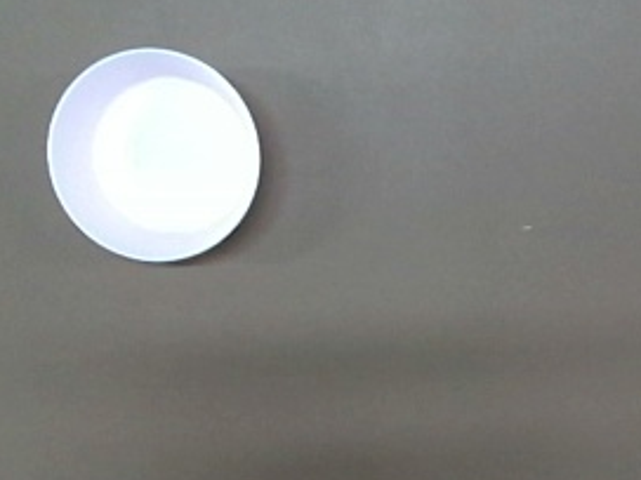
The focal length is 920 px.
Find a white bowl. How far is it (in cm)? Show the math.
Position in the image: (152, 147)
Edge pixels: (154, 50), (154, 262)
Apparent size = 262 - 50 = 212 px
Real size ≈ 12.2 cm
Depth = focal length * real size / apparent size = 920 * 12.2 / 212 = 52.9 cm
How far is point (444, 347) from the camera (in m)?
0.560
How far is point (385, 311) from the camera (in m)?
0.557
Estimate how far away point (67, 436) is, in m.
0.565
